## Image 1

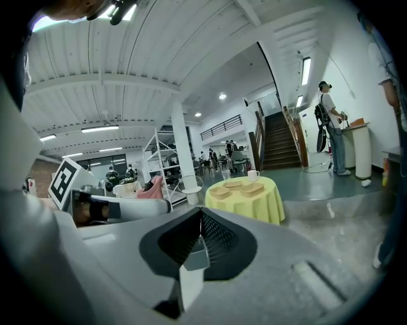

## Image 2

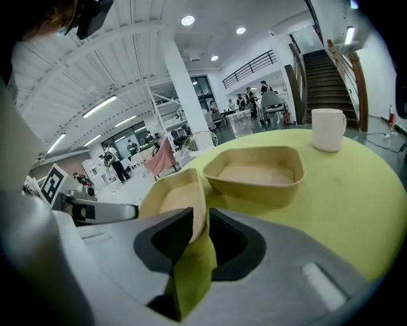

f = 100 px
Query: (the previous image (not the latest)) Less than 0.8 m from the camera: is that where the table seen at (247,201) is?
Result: Yes.
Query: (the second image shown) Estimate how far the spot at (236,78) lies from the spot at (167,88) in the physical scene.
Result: 6.44 m.
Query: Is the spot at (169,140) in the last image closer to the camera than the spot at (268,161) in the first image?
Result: Yes.
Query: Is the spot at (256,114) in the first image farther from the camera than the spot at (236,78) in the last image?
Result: No.
